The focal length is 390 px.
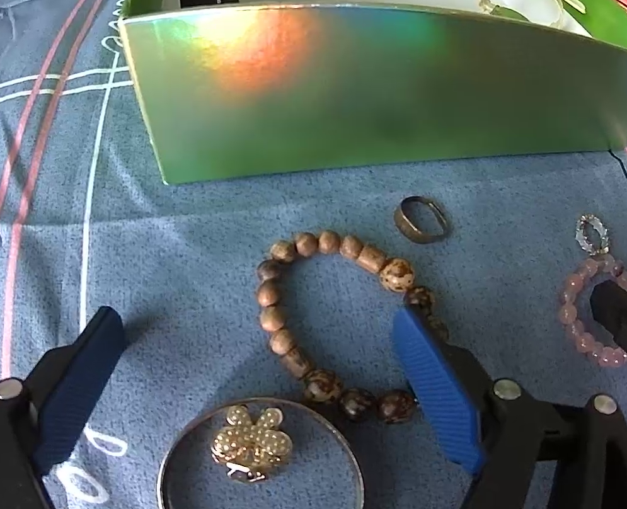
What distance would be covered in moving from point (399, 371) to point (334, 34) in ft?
0.336

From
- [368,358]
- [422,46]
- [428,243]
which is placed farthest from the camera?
[428,243]

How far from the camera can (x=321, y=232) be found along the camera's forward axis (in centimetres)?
13.8

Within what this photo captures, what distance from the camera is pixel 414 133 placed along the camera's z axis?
5.42 inches

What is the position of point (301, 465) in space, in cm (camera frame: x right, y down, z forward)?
(-0.1, 6.3, 10.4)

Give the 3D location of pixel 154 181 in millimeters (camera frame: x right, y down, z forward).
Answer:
(-62, -28, 140)

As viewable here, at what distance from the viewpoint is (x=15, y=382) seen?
63 mm

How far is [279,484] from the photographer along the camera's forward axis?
100 millimetres

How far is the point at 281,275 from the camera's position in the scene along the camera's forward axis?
0.423 ft

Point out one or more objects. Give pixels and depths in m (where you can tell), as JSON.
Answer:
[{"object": "dark ring", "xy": [419, 220]}, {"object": "green box", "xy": [382, 91], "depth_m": 0.115}, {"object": "pearl brooch", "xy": [253, 442], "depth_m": 0.094}, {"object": "silver bangle", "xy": [259, 487]}, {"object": "brown bead bracelet", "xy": [319, 318]}]

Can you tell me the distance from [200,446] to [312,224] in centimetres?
8.4

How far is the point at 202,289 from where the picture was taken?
12.4 cm

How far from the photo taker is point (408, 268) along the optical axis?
0.129m

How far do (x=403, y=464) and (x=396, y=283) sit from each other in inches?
2.37

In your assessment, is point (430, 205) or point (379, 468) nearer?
point (379, 468)

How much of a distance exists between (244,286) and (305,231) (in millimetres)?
30

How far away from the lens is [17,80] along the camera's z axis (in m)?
0.156

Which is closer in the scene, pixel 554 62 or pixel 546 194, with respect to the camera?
pixel 554 62
